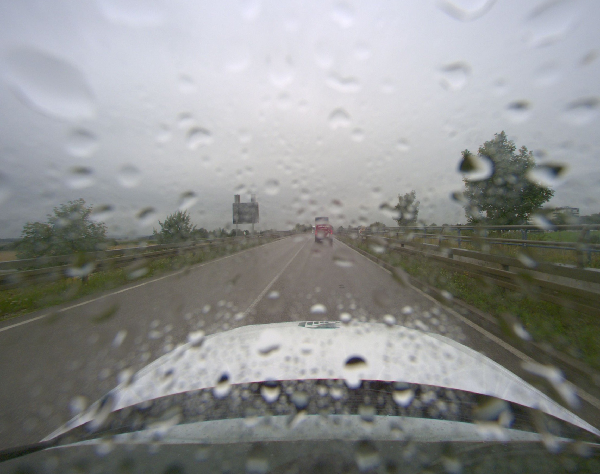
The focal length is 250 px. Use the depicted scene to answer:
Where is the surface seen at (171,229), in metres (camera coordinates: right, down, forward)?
(-12.85, -0.79, 26.30)

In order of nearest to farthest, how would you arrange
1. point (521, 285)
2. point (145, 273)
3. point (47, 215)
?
point (521, 285) < point (145, 273) < point (47, 215)

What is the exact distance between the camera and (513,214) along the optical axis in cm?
1286

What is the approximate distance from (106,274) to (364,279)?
8045 millimetres

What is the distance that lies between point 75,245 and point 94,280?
6.98m

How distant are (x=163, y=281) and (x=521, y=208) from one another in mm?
16746

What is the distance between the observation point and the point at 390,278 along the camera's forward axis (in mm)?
7269

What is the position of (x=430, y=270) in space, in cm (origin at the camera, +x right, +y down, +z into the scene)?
(353, 89, 666)

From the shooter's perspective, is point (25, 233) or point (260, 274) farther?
point (25, 233)

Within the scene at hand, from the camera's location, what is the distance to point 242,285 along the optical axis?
22.8 feet

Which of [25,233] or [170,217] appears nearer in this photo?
[25,233]

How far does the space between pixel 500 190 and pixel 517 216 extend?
1.73m

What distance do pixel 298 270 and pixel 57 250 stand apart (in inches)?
432

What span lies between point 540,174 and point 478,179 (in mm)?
2683

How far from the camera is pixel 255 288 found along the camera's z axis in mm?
6516

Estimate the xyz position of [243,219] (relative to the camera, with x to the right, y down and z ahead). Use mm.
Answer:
(-6424, -1995, 29316)

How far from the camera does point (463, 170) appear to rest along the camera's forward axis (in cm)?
1461

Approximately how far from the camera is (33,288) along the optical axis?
6.55 meters

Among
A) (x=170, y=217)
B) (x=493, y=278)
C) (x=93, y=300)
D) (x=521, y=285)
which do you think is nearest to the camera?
(x=521, y=285)

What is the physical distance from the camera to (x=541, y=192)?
39.5 ft

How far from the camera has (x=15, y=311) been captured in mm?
5337

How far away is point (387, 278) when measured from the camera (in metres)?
7.12

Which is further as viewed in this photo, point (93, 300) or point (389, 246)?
point (389, 246)
